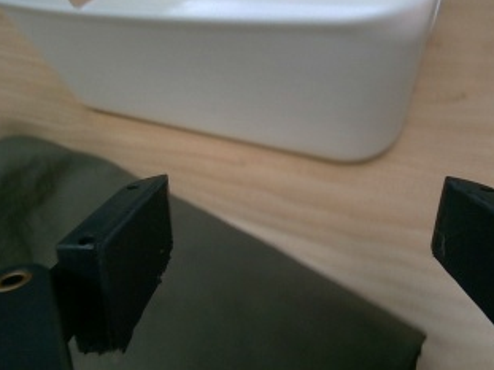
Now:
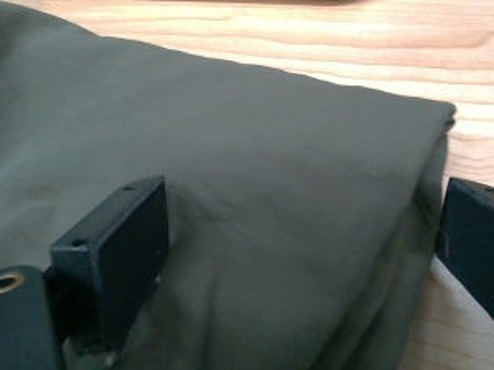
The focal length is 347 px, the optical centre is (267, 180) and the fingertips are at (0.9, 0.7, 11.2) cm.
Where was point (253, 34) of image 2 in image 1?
[264, 186]
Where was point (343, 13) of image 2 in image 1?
[347, 175]
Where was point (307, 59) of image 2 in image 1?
[309, 224]
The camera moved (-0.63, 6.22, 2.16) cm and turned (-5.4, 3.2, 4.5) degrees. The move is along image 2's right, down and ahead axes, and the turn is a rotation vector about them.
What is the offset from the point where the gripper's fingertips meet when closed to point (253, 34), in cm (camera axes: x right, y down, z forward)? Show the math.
Same point in image 1: (264, 186)
Lens distortion: small
Corrected for the turn = (264, 186) rotated by (5.4, -3.2, -4.5) degrees = (244, 154)
Parallax in y = 154 − 34 = 120 px
Pixels from centre = 154 − 180 = -26 px
Depth = (focal length × move down − pixels from centre × move ahead) / parallax = (347 × 6.22 − (-26) × 2.16) / 120 = (2158.34 − (-56.16)) / 120 = 2214.5 / 120 = 18.5 cm
Right of the camera = (x − centre x) × depth / focal length = (253 − 267) × 18.5 / 347 = -0.7 cm
Down from the camera = (y − centre y) × depth / focal length = (34 − 180) × 18.5 / 347 = -7.8 cm
From the fingertips = (right, down, depth) − fingertips = (-0.7, -7.8, 18.5) − (0.9, 0.7, 11.2) = (-1.6, -8.5, 7.3) cm
Between the fingers? no
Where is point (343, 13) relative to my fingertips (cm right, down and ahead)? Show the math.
Same point in image 1: (347, 175)
Lens distortion: small
Corrected for the turn = (347, 175) rotated by (5.4, -3.2, -4.5) degrees = (325, 137)
Parallax in y = 137 − 13 = 124 px
Pixels from centre = 137 − 180 = -43 px
Depth = (focal length × move down − pixels from centre × move ahead) / parallax = (347 × 6.22 − (-43) × 2.16) / 124 = (2158.34 − (-92.88)) / 124 = 2251.22 / 124 = 18.2 cm
Right of the camera = (x − centre x) × depth / focal length = (343 − 267) × 18.2 / 347 = 4.0 cm
Down from the camera = (y − centre y) × depth / focal length = (13 − 180) × 18.2 / 347 = -8.8 cm
From the fingertips = (right, down, depth) − fingertips = (4.0, -8.8, 18.2) − (0.9, 0.7, 11.2) = (3.1, -9.5, 7.0) cm
Between the fingers? no
